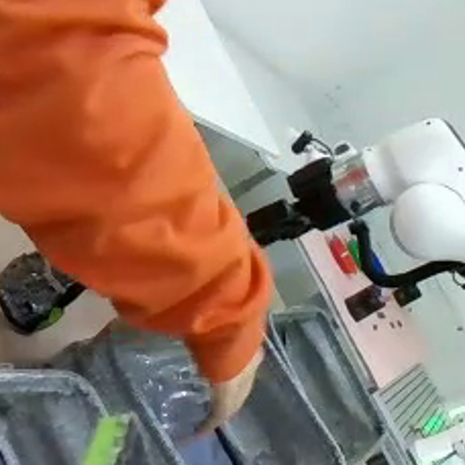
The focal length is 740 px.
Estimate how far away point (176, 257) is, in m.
0.424
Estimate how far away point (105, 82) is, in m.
0.379
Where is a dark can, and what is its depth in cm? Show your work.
Position in the image: (33, 292)
Edges: (6, 266), (58, 318)
Size in the image = sqrt((58 - 6)^2 + (318 - 266)^2) = 74 px
Physical size: about 6.0 cm
Depth = focal length * physical size / size in the image = 740 * 6.0 / 74 = 60.0 cm
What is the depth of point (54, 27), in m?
0.364
